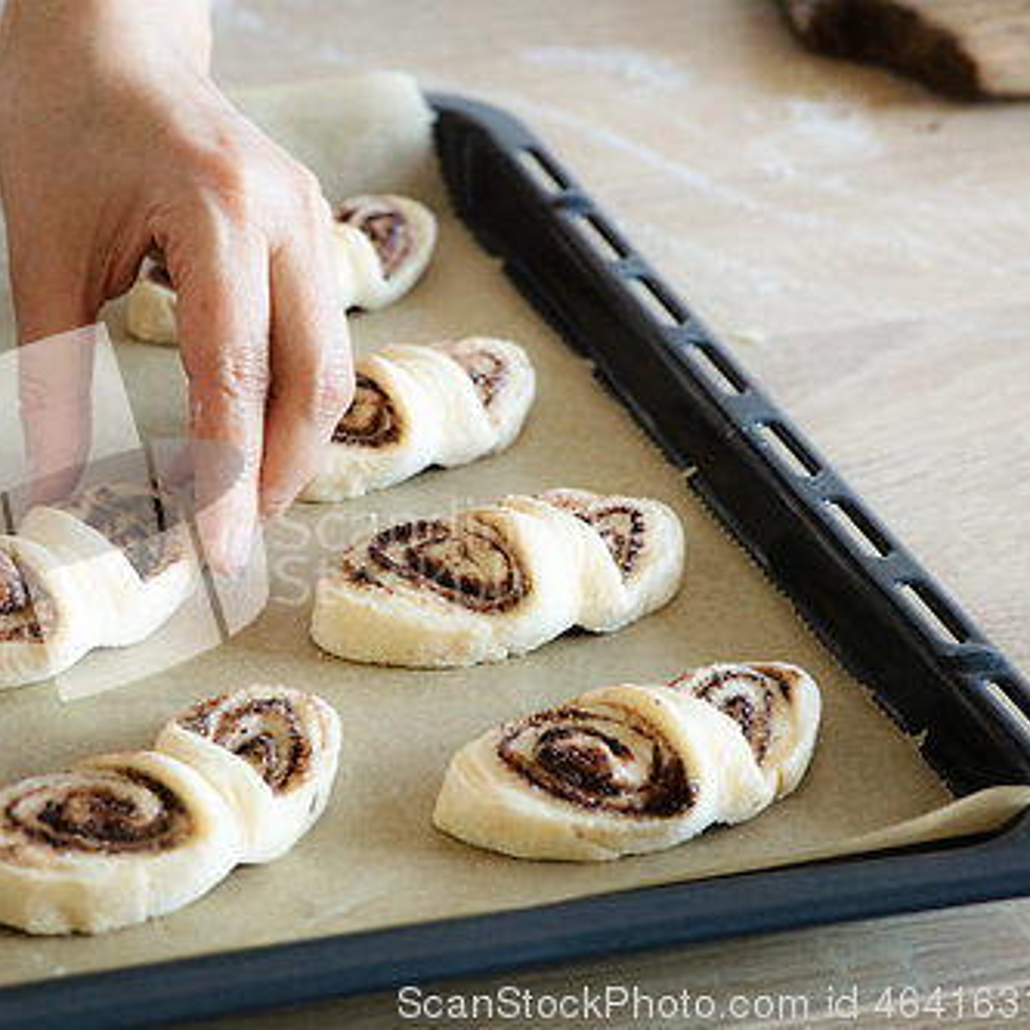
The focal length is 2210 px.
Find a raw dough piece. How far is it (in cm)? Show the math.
Pixel: (487, 586)
Endpoints: (313, 613), (682, 555)
Apparent span = √((682 − 313)² + (613 − 555)²) = 374 px
Real span ≈ 9.0 cm
Distance from the camera = focal length × real span ÷ apparent span = 2210 × 9.0 ÷ 374 = 53.2 cm
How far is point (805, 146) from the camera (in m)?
0.775
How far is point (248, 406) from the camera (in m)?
0.514
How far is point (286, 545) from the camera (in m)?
0.577
